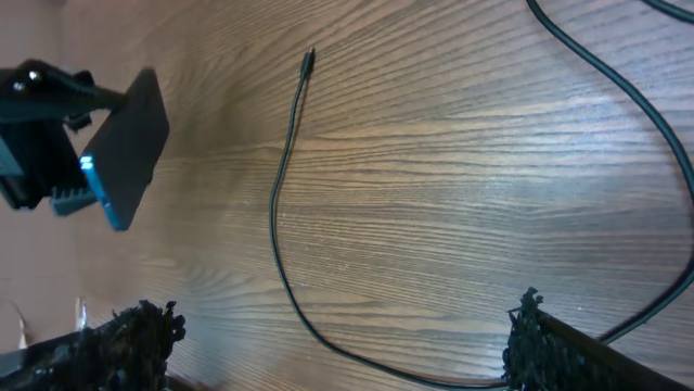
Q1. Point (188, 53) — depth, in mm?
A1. 499 millimetres.

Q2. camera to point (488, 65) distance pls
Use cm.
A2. 26.3 centimetres.

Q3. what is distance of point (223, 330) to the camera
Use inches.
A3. 19.2 inches.

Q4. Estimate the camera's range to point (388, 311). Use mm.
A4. 329 millimetres.

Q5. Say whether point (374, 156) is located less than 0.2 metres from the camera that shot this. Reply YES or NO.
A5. NO.

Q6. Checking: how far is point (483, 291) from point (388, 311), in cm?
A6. 9.2 centimetres.

